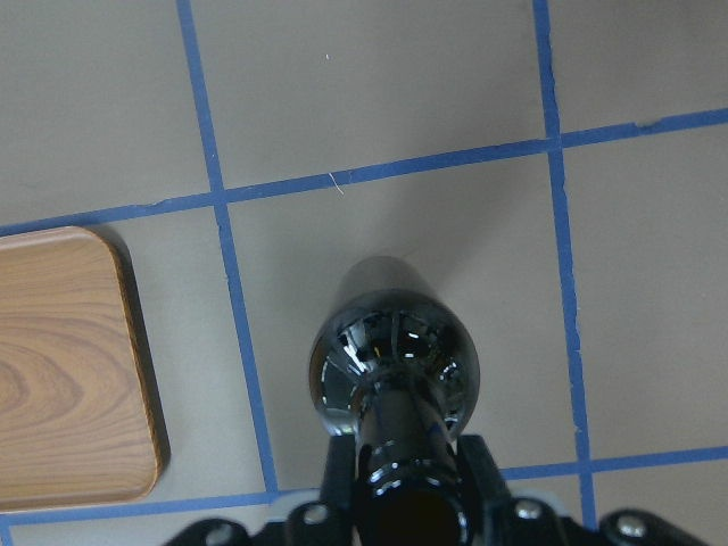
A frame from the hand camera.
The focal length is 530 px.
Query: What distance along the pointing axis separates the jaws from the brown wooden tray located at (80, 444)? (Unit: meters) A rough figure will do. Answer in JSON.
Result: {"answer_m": 0.26}
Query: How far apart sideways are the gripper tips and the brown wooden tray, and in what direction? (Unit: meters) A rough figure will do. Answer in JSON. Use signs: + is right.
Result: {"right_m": -0.25}
